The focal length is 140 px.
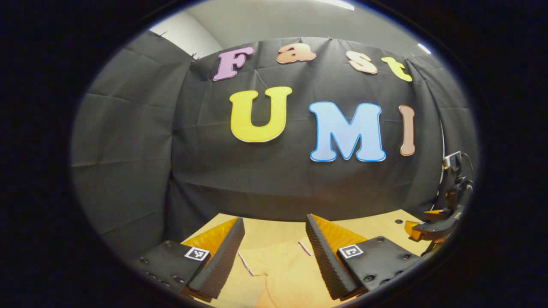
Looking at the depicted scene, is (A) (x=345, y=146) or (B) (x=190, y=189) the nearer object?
(A) (x=345, y=146)

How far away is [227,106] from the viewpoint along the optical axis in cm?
75.7

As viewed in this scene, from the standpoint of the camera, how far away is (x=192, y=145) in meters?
0.777

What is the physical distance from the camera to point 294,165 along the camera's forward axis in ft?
2.180

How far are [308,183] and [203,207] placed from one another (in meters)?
0.686

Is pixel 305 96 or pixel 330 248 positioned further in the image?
pixel 305 96

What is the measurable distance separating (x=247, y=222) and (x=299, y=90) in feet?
2.867

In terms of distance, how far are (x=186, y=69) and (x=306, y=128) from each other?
133.8 cm

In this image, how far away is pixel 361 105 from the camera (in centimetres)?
58.1

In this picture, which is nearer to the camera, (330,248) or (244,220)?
(330,248)

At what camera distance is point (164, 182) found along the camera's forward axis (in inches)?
29.67

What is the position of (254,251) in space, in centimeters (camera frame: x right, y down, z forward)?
(-7.6, 42.0, 42.4)

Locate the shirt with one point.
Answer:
(278, 269)

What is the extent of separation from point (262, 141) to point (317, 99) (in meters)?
0.387

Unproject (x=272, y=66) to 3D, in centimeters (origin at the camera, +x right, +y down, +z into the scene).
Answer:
(-1.3, -69.0, 71.0)

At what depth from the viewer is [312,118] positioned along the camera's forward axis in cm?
64.4

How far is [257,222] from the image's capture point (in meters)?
0.668

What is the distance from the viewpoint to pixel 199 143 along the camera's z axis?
30.17 inches
